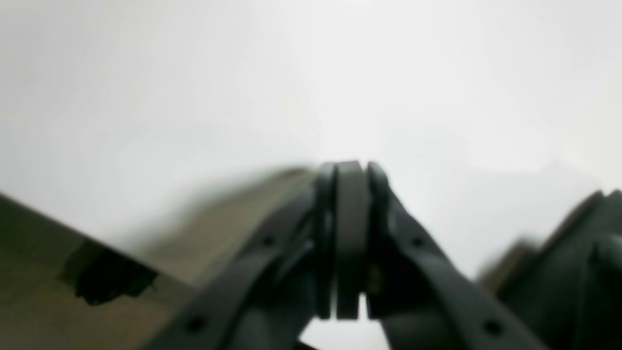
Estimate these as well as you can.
Question: For the point at (534, 258) and the point at (245, 273), how much farther from the camera is the first? I need it in mm. A rough figure will do.
Answer: 113mm

Question: For the point at (540, 246) and the point at (212, 334), how much farther from the camera is the first? I need it in mm. A rough figure will do.
Answer: 124mm

Question: For the point at (16, 338) and the point at (340, 335), how much farther from the camera is the first? I need it in mm. A rough figure will do.
Answer: 685mm

Question: Give an estimate of the distance between the point at (540, 246) and the point at (245, 273). I need it in mm. A rough figure will do.
Answer: 173mm

